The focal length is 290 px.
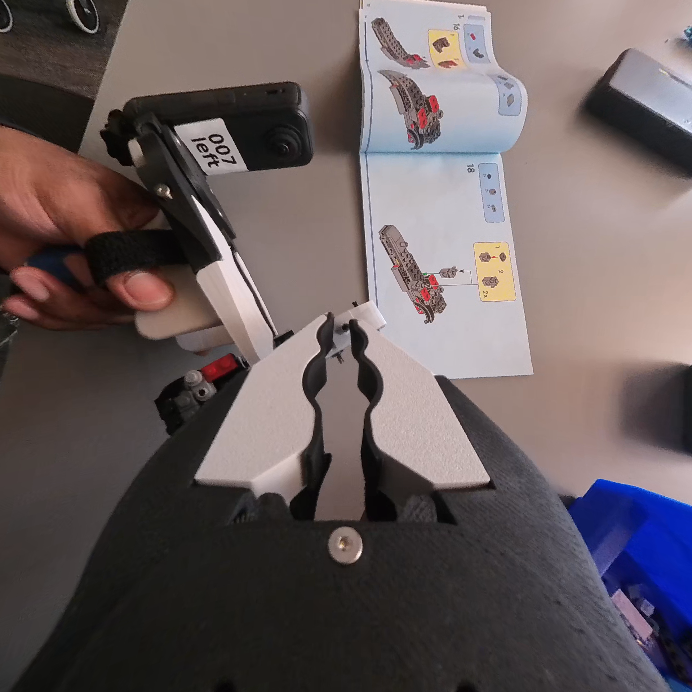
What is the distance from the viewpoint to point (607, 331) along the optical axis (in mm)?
239

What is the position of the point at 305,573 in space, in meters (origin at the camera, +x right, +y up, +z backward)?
(-0.007, -0.037, -0.047)

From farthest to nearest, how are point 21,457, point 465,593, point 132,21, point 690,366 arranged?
1. point 132,21
2. point 690,366
3. point 21,457
4. point 465,593

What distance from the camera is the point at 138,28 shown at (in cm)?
25.6

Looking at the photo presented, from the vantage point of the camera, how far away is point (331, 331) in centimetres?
13.1

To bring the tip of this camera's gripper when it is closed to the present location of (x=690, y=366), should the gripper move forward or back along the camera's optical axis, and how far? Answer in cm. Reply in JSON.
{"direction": "forward", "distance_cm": 8.2}

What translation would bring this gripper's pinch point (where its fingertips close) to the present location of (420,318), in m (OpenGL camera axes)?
(0.060, 0.007, -0.076)

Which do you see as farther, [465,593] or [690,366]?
[690,366]

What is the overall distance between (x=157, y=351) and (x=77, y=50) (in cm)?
175.6

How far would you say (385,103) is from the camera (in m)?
0.219

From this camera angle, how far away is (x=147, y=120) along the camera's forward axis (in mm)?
152

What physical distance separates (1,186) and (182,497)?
0.564 ft

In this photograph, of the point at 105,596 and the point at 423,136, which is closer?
the point at 105,596

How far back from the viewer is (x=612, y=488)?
17.9 cm

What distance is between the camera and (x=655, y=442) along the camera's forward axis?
0.226m

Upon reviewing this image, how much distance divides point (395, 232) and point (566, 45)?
0.892 feet

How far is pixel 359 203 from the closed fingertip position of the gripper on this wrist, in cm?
13.9

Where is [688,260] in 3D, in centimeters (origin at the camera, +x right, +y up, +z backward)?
(30.1, 7.5, -25.5)

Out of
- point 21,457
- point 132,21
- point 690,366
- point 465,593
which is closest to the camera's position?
point 465,593

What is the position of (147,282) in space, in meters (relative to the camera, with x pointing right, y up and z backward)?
(-0.097, 0.031, -0.141)

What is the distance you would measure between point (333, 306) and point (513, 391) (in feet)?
0.508

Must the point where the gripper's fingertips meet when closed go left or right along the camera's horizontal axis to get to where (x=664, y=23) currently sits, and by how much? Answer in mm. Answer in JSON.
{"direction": "right", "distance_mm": 328}

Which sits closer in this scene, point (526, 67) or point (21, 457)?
point (21, 457)

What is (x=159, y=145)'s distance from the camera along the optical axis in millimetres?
139

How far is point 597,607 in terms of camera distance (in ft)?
0.156

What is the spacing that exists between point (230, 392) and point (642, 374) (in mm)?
311

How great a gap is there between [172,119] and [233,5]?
0.671ft
